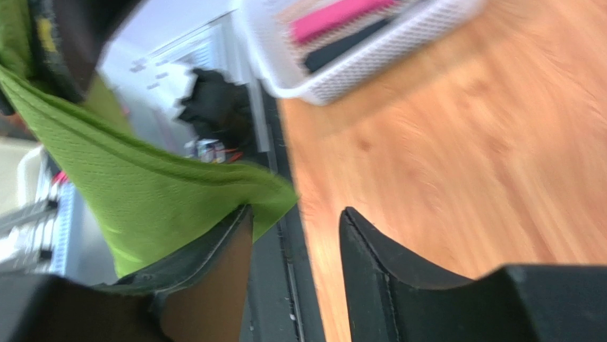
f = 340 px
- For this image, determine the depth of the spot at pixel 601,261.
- about 355 mm
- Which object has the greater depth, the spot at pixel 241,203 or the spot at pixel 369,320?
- the spot at pixel 241,203
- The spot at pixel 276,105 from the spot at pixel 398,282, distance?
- about 546 mm
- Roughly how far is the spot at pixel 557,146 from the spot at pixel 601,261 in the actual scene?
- about 132 mm
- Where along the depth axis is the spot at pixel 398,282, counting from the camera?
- about 70 mm
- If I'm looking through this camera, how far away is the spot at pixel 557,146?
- about 406 mm
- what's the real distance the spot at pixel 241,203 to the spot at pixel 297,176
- about 384 mm
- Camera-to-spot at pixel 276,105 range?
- about 595 mm
